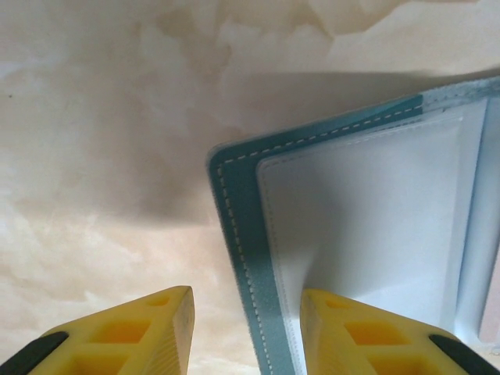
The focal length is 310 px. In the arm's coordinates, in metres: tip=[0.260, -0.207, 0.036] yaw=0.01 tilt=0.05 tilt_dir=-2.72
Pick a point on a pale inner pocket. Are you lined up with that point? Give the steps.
Pale inner pocket: pixel (367, 211)
Where the gripper would land: (250, 251)
Error right in the image ≈ 0.035 m
Error up in the image ≈ 0.026 m
Image right, in the arm's axes = (cos(yaw), sin(yaw)) = (cos(0.01), sin(0.01)) = (1.000, 0.010)
Image up, in the arm's axes = (-sin(yaw), cos(yaw)) = (-0.010, 1.000)
Move = error right × image right + error up × image up = 0.035 × (1.000, 0.010) + 0.026 × (-0.010, 1.000) = (0.035, 0.026) m
Target = tip + move = (0.260, -0.207) + (0.035, 0.026) = (0.295, -0.181) m
Length of the move = √(0.035² + 0.026²) = 0.044 m
Lined up (within 0.02 m)? 0.044 ≥ 0.02, so no
